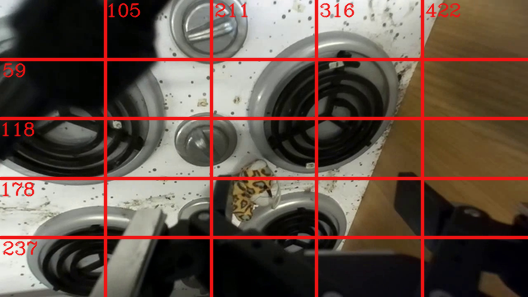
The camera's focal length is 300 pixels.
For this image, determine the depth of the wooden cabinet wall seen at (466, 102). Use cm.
approx. 21.6 cm
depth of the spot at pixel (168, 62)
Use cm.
approx. 21.5 cm
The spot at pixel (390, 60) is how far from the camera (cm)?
approx. 24.1 cm
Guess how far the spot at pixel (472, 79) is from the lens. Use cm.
approx. 21.0 cm
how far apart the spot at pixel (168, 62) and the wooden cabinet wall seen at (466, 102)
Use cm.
approx. 21.4 cm
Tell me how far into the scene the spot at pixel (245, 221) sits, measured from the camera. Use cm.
approx. 11.5 cm
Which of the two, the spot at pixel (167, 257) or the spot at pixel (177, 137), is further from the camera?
the spot at pixel (177, 137)
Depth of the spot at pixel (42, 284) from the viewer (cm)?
approx. 31.7 cm
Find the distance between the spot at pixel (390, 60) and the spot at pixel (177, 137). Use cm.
approx. 18.1 cm
